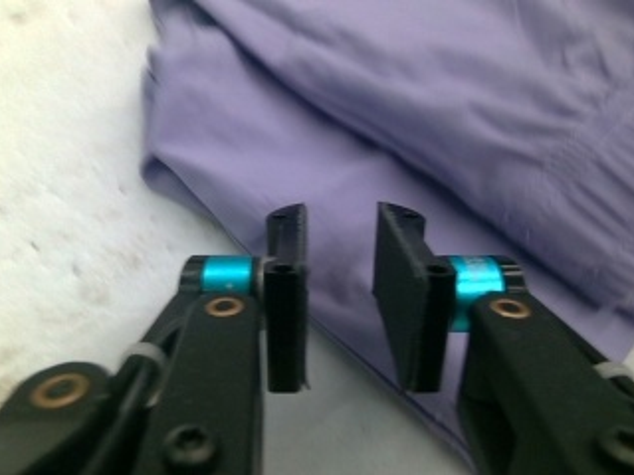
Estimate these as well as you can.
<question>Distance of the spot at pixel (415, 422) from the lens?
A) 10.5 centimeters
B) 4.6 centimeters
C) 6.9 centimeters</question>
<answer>A</answer>
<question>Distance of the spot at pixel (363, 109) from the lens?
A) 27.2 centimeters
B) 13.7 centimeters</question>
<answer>B</answer>
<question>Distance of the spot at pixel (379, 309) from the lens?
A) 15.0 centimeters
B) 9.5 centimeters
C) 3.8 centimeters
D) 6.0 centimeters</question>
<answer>B</answer>
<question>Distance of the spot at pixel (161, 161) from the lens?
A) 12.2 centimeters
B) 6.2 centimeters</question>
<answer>A</answer>
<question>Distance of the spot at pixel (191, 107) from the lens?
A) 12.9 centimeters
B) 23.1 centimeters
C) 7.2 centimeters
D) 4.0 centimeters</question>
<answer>A</answer>
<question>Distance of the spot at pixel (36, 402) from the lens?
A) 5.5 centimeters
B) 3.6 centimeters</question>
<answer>A</answer>
